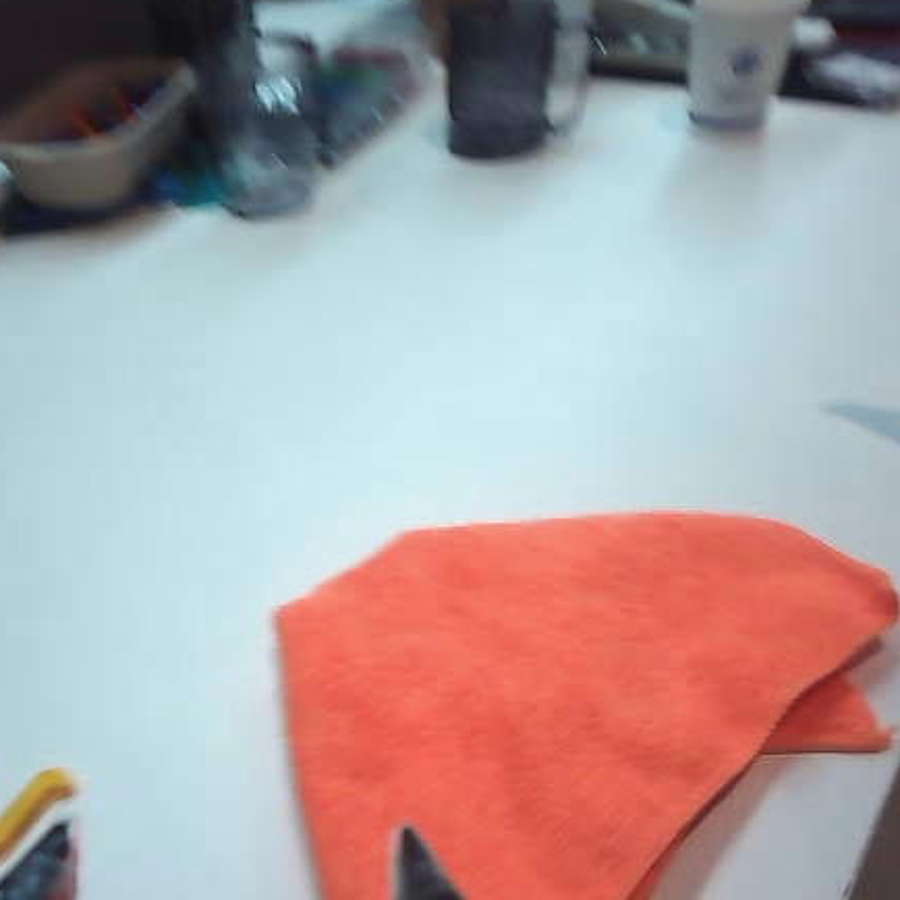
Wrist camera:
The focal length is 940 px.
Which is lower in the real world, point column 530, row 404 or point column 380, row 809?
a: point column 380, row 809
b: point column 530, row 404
b: point column 530, row 404
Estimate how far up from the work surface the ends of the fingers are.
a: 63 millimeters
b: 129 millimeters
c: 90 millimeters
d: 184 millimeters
d: 184 millimeters
